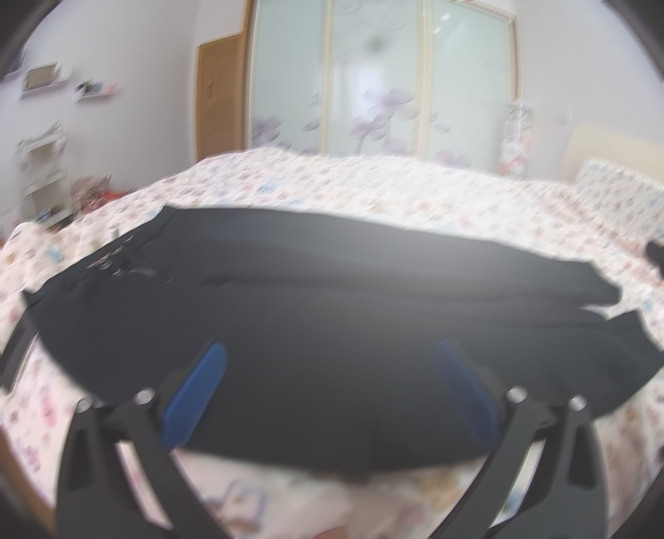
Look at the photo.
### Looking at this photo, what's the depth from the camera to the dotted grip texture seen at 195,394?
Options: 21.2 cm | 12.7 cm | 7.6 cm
7.6 cm

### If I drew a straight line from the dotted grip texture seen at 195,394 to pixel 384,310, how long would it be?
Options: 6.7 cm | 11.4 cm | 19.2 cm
19.2 cm

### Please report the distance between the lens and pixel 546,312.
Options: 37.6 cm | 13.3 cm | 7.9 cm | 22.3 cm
22.3 cm

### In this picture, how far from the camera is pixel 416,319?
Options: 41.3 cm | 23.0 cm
23.0 cm

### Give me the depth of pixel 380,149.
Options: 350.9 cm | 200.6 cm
200.6 cm

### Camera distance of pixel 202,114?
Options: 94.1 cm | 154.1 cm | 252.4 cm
252.4 cm

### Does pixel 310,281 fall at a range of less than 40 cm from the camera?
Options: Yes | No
Yes

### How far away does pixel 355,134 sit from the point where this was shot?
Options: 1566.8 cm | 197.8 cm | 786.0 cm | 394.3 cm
197.8 cm

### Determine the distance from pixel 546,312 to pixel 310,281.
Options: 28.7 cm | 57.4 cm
28.7 cm

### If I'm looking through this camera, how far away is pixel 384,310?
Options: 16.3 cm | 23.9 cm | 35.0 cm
23.9 cm

